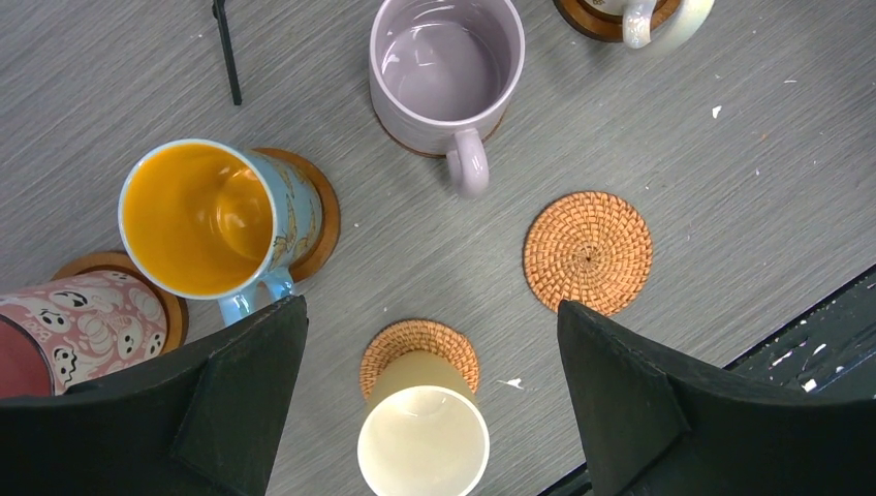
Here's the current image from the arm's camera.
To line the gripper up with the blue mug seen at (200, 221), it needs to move 167 mm left.
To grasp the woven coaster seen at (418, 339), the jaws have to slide left.
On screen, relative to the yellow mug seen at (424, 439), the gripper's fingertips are higher.
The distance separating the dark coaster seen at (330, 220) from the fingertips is 222 mm.
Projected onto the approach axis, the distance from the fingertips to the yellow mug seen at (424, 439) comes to 21 mm.
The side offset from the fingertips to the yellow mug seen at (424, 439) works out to 7 mm left.
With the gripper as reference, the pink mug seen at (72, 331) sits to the left.
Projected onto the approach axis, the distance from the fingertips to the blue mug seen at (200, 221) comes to 138 mm.
